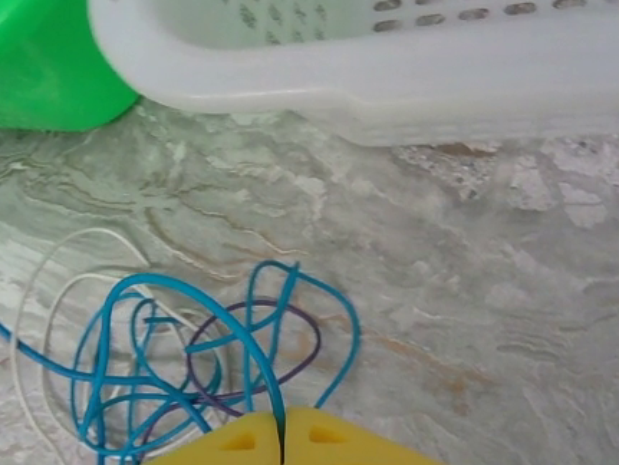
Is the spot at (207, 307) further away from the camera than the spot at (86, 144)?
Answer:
No.
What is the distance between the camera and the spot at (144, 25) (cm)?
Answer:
11.5 cm.
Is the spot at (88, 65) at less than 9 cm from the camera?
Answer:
No.
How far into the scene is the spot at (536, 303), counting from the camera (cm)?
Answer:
18.0 cm.
